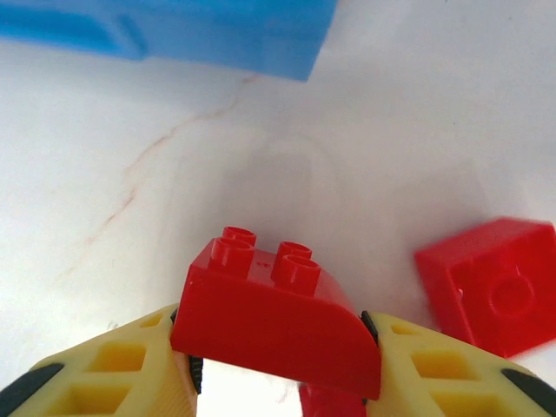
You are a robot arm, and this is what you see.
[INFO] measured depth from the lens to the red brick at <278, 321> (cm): 7
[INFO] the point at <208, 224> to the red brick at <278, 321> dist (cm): 5
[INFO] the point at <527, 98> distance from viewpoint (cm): 11
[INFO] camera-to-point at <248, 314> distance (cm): 7
